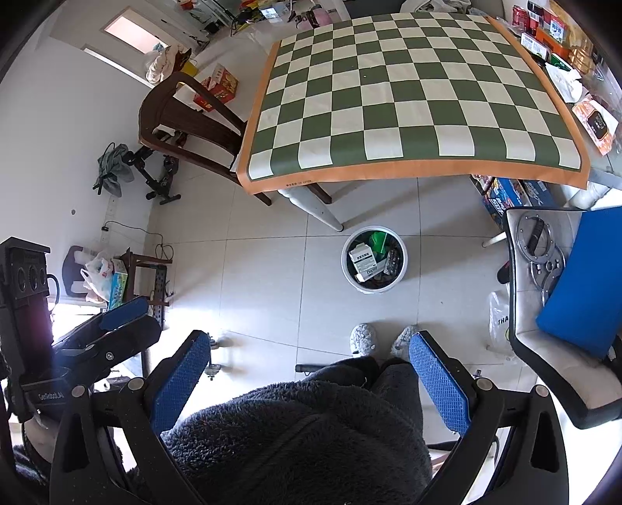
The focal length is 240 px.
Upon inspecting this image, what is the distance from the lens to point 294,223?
4.330 feet

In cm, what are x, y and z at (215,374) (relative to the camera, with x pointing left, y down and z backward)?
(63.9, 74.7, -140.8)

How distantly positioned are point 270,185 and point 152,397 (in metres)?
0.56

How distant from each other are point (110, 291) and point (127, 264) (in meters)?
0.25

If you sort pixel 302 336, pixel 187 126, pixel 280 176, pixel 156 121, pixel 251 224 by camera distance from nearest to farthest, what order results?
pixel 280 176 → pixel 156 121 → pixel 187 126 → pixel 302 336 → pixel 251 224

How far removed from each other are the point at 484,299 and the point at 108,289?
7.313 ft

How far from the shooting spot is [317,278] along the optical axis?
1217 mm

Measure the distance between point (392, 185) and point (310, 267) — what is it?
1.958 ft

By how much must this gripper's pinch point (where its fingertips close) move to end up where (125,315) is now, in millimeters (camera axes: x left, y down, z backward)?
(176, 12, -45)

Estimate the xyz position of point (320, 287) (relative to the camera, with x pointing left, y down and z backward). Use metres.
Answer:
(-0.056, 0.118, -1.202)

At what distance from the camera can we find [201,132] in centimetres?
85.7

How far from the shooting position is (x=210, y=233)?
5.273 feet

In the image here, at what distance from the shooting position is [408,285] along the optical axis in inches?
40.16

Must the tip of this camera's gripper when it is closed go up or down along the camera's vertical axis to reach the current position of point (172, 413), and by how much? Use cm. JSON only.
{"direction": "down", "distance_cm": 2.3}

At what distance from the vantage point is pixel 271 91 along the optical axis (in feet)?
1.87

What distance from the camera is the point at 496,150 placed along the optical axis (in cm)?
31.5

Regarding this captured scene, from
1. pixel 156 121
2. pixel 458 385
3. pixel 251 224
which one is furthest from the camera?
pixel 251 224

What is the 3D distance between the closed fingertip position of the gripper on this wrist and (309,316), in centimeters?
109.8

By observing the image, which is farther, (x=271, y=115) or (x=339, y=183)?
(x=339, y=183)

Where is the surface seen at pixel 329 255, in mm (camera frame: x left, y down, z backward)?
(-99, -44, -1206)

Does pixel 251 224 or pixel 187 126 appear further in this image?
pixel 251 224

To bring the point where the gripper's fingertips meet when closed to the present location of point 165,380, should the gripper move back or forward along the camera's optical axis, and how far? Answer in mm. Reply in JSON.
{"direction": "back", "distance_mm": 56}

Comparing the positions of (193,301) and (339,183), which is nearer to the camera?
(339,183)

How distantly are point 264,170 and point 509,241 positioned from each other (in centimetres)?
70.7

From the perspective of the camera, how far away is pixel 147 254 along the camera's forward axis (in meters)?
1.93

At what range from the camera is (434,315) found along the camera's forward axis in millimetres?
951

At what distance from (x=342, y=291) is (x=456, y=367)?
1.08m
